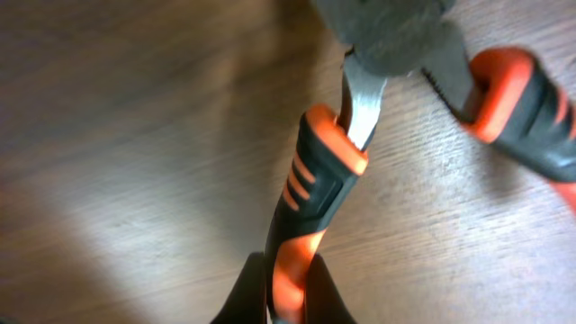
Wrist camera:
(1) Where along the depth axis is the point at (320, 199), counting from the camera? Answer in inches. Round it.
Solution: 3 in
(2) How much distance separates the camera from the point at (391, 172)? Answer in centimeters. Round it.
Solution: 10 cm
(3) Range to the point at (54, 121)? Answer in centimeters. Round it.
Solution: 9 cm
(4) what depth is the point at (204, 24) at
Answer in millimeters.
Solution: 74 mm
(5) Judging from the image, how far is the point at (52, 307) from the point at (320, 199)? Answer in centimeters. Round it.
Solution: 16 cm
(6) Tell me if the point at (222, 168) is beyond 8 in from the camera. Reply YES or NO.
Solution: NO
